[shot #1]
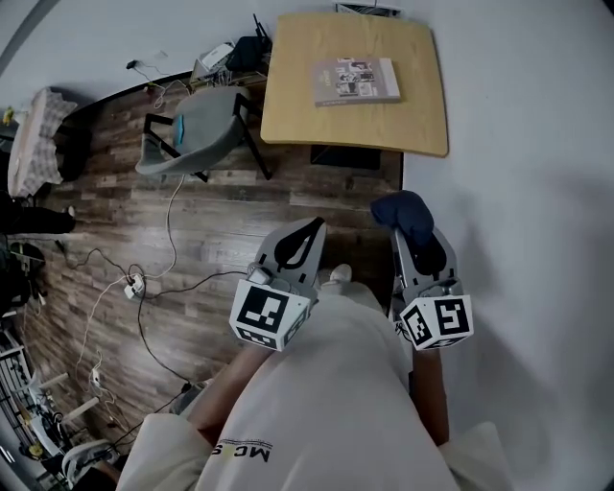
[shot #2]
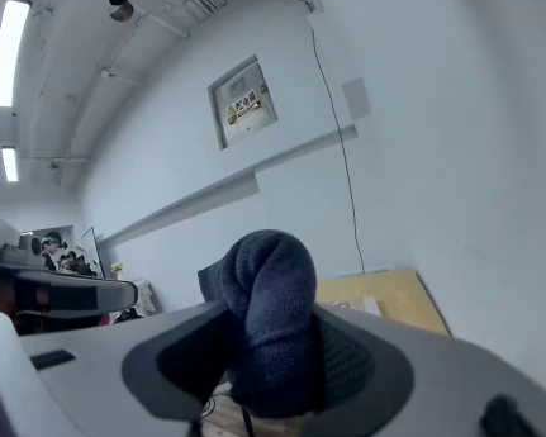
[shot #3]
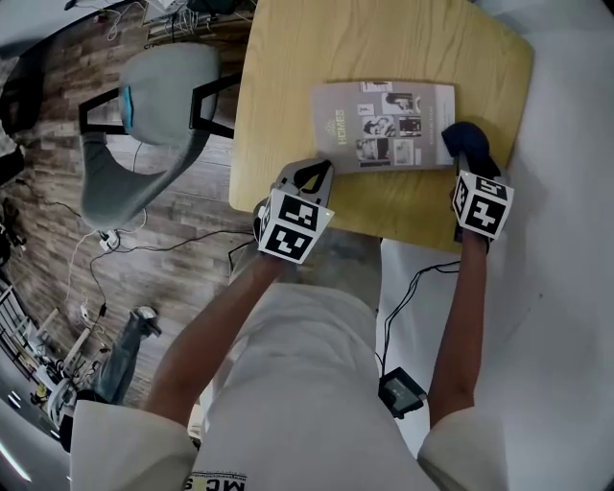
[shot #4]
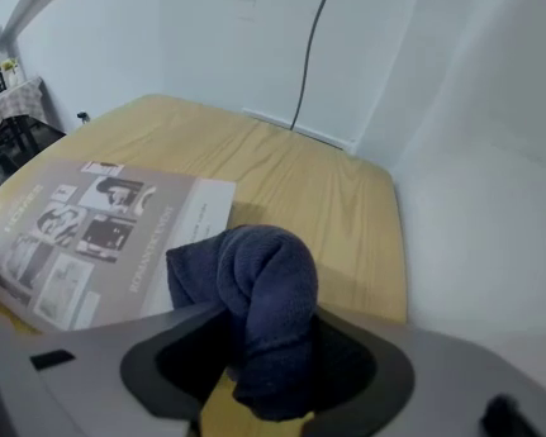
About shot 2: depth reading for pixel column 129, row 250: 99.2 inches
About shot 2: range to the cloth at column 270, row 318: 3.2 inches
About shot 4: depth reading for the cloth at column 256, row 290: 3.5 inches
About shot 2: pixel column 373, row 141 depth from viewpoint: 35.0 inches
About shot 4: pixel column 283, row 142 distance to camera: 13.3 inches
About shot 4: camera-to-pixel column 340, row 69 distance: 14.2 inches
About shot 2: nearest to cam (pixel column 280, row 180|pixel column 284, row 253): Pixel column 284, row 253
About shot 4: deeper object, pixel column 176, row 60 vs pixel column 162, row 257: Pixel column 176, row 60
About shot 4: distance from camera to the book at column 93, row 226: 4.9 inches
